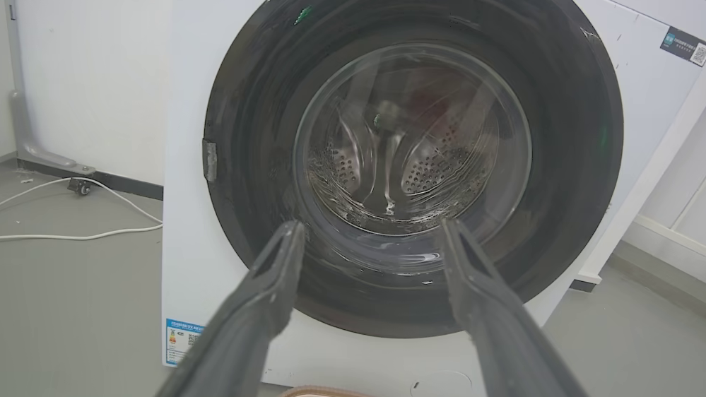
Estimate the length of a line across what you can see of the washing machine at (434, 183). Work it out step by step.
True size: about 60.8 cm
Edge pixels: (166, 172), (627, 192)
Apparent size = sqrt((627 - 166)^2 + (192 - 172)^2) = 461 px
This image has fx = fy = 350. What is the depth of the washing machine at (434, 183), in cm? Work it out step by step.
Distance = focal length * true size / apparent size = 350 * 60.8 / 461 = 46.2 cm
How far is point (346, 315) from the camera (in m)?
0.50
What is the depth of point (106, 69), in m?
0.91
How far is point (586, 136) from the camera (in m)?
0.40
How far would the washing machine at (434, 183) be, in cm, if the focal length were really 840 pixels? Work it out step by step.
Distance = focal length * true size / apparent size = 840 * 60.8 / 461 = 110.8 cm
